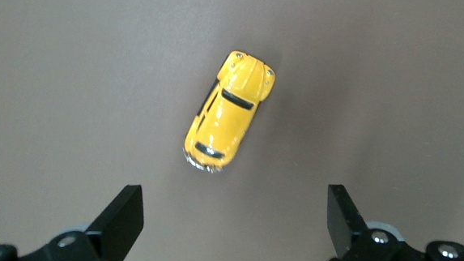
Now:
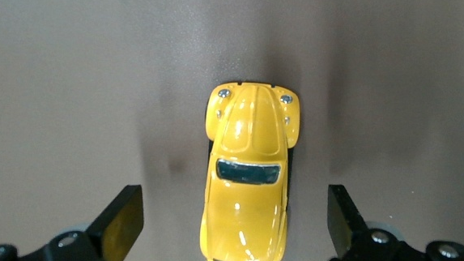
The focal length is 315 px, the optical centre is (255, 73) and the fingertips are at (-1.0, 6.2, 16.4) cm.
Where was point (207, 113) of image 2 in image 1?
[224, 63]
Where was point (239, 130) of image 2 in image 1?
[239, 78]
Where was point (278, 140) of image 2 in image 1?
[258, 91]
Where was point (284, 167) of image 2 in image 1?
[255, 106]
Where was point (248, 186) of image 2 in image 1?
[236, 106]
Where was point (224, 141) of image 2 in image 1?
[230, 80]
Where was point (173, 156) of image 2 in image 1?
[186, 83]
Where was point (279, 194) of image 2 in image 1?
[249, 118]
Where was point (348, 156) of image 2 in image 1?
[288, 120]
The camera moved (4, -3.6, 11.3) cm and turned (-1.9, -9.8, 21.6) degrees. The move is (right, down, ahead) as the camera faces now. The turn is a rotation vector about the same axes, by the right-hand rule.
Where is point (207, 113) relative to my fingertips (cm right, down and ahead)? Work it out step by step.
Same point in image 1: (224, 63)
Lens distortion: small
Without the rotation = (224, 63) rotated by (1.9, 9.8, -21.6) degrees = (273, 55)
Shift in x = 273 - 207 = 66 px
Pixels from centre = 273 - 255 = 18 px
Depth = (focal length * move right - pixels from centre * move ahead) / shift = (315 * 4 - 18 * 11.3) / 66 = (1260 - 203.4) / 66 = 1056.6 / 66 = 16.0 cm
Right of the camera = (x - centre x) * depth / focal length = (207 - 255) * 16.0 / 315 = -2.4 cm
Down from the camera = (y - centre y) * depth / focal length = (113 - 73) * 16.0 / 315 = 2.0 cm
From the fingertips = (right, down, depth) - fingertips = (-2.4, 2.0, 16.0) - (-1.0, 6.2, 16.4) = (-1.4, -4.2, -0.4) cm
Would closing now pinch that exact spot? no
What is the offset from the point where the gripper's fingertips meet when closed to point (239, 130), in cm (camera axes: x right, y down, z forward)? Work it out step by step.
Same point in image 1: (239, 78)
Lens distortion: small
Without the rotation = (239, 78) rotated by (1.9, 9.8, -21.6) degrees = (293, 63)
Shift in y = 63 - 130 = -67 px
Pixels from centre = 63 - 73 = -10 px
Depth = (focal length * move down - pixels from centre * move ahead) / shift = (315 * (-3.6) - (-10) * 11.3) / (-67) = (-1134 - (-113)) / (-67) = -1021 / (-67) = 15.2 cm
Right of the camera = (x - centre x) * depth / focal length = (239 - 255) * 15.2 / 315 = -0.8 cm
Down from the camera = (y - centre y) * depth / focal length = (130 - 73) * 15.2 / 315 = 2.8 cm
From the fingertips = (right, down, depth) - fingertips = (-0.8, 2.8, 15.2) - (-1.0, 6.2, 16.4) = (0.2, -3.4, -1.2) cm
Would closing now pinch that exact spot? no
